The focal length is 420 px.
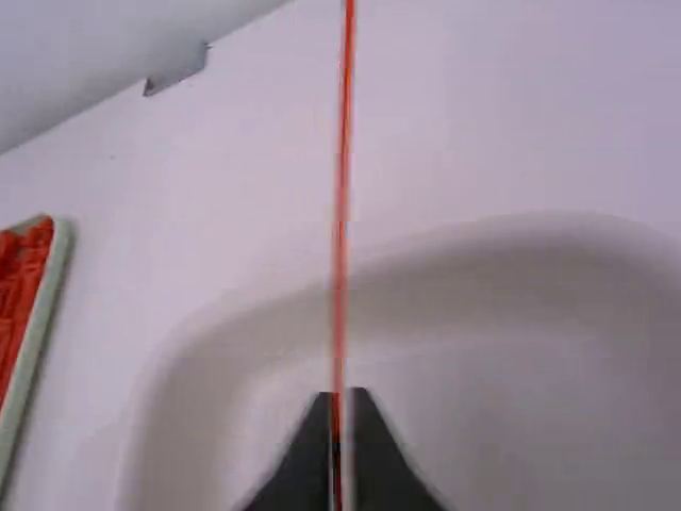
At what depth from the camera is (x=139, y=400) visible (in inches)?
6.11

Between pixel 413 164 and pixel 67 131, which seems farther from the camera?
pixel 67 131

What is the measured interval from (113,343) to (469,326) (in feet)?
0.64

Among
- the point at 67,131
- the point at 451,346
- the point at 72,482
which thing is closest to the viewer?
the point at 451,346

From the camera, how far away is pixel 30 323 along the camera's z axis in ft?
0.83

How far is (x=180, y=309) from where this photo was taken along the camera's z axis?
0.23 m

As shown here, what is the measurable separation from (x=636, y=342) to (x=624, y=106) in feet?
0.35

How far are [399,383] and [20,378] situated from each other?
22.3 centimetres

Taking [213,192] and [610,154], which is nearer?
[610,154]

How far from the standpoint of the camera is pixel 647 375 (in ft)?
0.40

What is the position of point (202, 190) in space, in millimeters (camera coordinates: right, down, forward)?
(-88, -44, 263)

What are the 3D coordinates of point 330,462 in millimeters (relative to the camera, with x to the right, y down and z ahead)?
(-2, 32, 66)

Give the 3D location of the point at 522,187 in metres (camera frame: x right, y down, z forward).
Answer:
(0.076, -0.031, 0.176)

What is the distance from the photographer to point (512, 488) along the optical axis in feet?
0.42

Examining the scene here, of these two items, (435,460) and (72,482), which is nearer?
(435,460)

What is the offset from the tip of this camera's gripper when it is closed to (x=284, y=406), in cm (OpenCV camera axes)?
(-2.4, 2.5, 7.7)

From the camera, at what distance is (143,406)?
0.506 ft

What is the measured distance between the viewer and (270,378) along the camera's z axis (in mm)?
178

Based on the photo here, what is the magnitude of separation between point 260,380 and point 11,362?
171 mm

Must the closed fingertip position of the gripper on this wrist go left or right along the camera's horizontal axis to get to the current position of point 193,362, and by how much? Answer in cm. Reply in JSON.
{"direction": "left", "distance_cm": 5.9}

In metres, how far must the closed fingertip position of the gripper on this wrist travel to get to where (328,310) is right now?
0.07

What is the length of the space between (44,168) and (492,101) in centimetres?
37.6

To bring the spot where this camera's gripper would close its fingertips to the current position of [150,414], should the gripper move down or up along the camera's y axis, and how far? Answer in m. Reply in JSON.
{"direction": "down", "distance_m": 0.023}

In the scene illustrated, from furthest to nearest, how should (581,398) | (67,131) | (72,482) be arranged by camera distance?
1. (67,131)
2. (72,482)
3. (581,398)

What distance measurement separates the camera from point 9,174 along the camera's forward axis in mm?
391

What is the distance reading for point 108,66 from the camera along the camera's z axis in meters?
0.38

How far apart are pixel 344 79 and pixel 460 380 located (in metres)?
0.19
